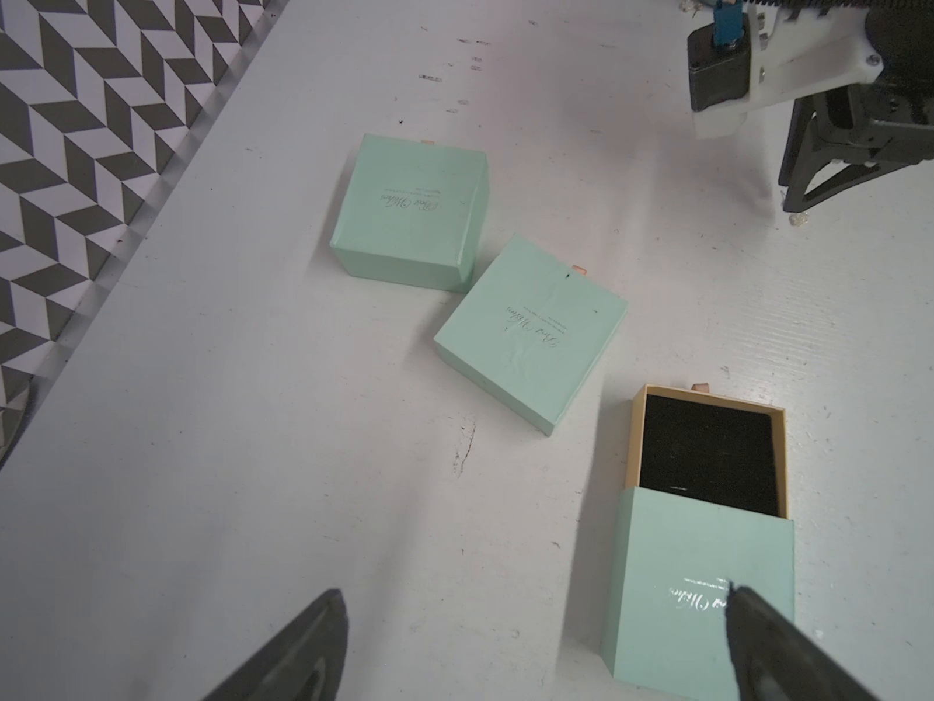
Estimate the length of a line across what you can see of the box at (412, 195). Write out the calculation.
Actual size ≈ 9.4 cm
Edges: (398, 282), (422, 142)
Size in pixels = √((422 - 398)² + (282 - 142)²) = 142 px
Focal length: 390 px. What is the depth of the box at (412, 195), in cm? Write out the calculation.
Depth = focal length · actual size / size in pixels = 390 · 9.4 / 142 = 25.8 cm
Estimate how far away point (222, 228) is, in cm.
30.7
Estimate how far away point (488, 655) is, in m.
0.222
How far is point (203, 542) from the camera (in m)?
0.240
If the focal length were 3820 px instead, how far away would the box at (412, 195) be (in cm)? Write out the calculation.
Depth = focal length · actual size / size in pixels = 3820 · 9.4 / 142 = 252.9 cm
